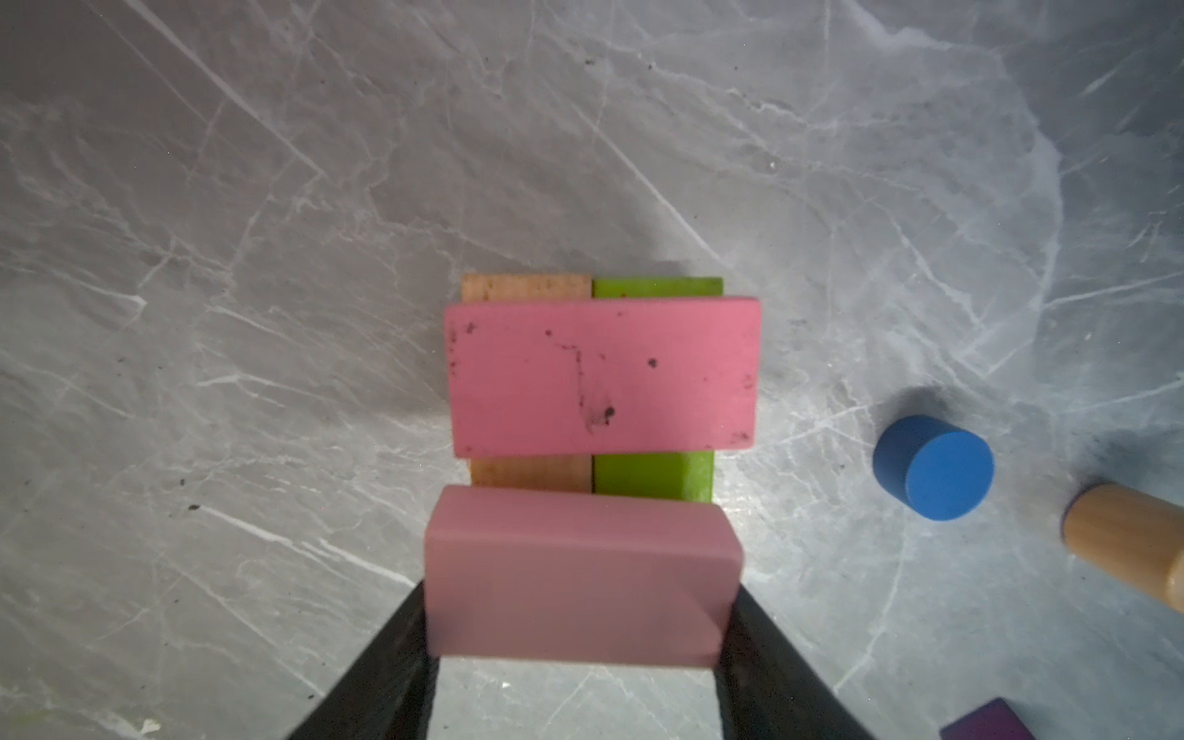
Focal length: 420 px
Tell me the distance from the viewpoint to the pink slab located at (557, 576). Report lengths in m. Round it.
About 0.08 metres
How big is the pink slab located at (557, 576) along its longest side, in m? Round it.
About 0.06 metres
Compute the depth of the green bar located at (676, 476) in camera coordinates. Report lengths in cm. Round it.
About 10 centimetres
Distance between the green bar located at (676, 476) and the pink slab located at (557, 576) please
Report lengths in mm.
About 37 millimetres
